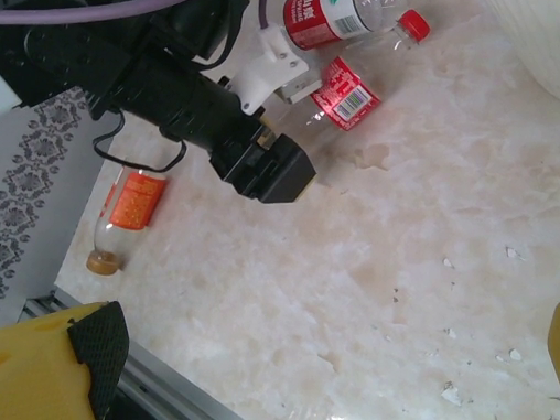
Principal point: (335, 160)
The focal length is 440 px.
How is the bottle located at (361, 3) positioned relative to the camera? Give its x, y, z in inches, where the axes are x right, y down, z forward.
=> (1.0, -6.2, 17.2)
Output the position of the red label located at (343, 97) relative to the camera: x, y, z in inches, axes x right, y down, z forward.
=> (0.3, -2.4, 16.6)
